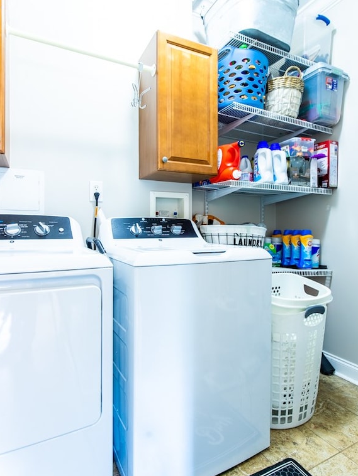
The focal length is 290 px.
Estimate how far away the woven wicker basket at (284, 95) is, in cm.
197.1
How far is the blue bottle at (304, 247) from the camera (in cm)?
208.4
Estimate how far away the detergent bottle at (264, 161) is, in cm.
194.0
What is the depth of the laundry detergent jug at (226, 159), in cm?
182.5
